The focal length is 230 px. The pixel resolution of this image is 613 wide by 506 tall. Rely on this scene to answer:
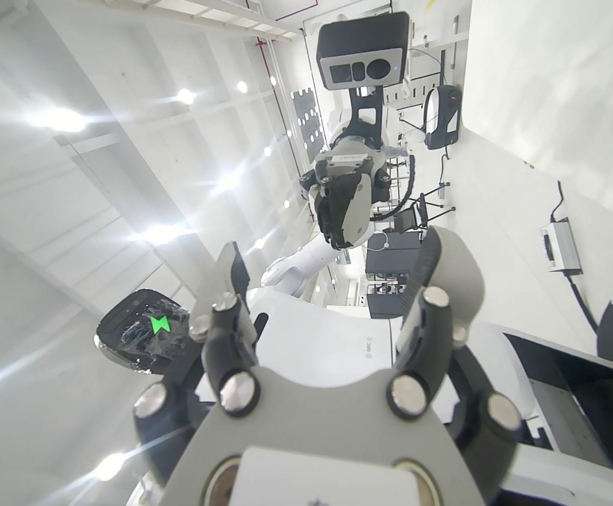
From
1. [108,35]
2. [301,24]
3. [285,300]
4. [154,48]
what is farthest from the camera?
[301,24]

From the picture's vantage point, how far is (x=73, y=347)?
9.815 feet

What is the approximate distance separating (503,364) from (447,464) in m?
0.425

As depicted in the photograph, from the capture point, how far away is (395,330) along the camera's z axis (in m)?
0.389

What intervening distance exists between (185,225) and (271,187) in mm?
2913

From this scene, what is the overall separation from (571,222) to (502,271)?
2.705ft

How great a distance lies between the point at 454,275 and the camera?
0.087 meters

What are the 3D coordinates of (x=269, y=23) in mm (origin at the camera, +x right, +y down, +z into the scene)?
(-855, -5442, 4936)

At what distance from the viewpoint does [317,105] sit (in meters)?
6.072

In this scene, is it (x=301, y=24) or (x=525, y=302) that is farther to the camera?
(x=301, y=24)

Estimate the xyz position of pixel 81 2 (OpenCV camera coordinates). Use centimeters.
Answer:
(-253.9, -285.3, 248.7)

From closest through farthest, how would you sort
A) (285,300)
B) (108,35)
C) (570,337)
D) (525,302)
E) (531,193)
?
(285,300), (570,337), (531,193), (525,302), (108,35)

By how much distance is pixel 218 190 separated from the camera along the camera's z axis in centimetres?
461.9

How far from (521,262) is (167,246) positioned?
4.337m

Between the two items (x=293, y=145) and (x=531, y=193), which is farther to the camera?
(x=293, y=145)

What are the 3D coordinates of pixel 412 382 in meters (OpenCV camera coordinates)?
(0.031, 0.037, 0.066)

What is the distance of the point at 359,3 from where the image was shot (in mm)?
4376

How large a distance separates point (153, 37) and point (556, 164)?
5.349 meters

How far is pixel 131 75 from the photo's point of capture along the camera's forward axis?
10.784 ft

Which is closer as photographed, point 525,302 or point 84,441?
point 525,302

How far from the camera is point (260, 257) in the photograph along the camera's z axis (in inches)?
228.63

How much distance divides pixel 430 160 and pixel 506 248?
8.052 feet

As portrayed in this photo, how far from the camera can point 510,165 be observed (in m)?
1.481
